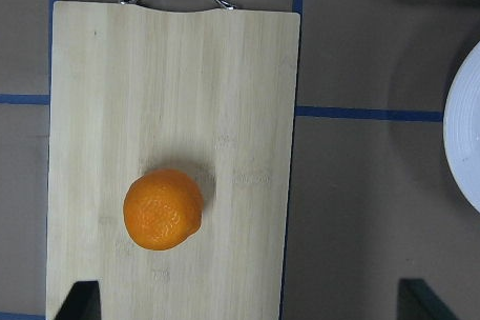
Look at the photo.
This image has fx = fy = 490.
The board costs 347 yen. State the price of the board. 347 yen
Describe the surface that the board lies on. Grey surface with blue lines
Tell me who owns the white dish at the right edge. Can't tell from the photo
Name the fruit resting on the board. An orange
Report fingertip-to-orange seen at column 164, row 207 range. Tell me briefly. 10.4 in, roughly.
